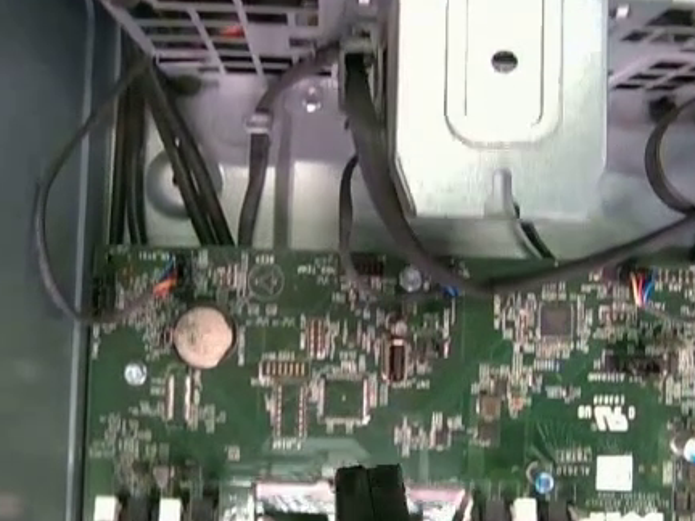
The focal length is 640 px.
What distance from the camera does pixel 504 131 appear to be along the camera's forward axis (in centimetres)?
14.4

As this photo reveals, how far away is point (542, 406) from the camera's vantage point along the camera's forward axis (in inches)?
9.04

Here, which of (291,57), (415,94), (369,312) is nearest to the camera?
(415,94)

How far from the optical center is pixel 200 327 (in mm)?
216

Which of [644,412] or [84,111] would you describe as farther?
[644,412]

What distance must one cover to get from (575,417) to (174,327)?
5.66 inches

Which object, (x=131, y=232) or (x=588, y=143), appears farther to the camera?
(x=131, y=232)

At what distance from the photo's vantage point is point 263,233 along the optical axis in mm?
238

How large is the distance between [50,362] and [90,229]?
4.9 cm

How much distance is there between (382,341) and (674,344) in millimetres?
105

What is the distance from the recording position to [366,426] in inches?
8.92

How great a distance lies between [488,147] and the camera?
144mm

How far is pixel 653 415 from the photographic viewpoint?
0.760 ft

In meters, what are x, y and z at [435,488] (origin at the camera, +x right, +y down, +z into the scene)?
(0.030, 0.079, 0.226)

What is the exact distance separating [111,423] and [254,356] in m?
0.055

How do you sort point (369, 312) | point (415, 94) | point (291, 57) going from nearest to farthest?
point (415, 94), point (291, 57), point (369, 312)

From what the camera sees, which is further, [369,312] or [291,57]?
[369,312]

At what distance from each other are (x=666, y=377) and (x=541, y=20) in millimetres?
148

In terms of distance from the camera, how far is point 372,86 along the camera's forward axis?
0.536 feet

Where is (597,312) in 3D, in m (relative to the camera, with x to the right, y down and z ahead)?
(0.089, 0.018, 0.230)

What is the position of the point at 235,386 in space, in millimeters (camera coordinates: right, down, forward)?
(-39, 44, 224)

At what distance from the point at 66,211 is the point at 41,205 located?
0.025 m

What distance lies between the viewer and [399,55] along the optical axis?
0.470ft
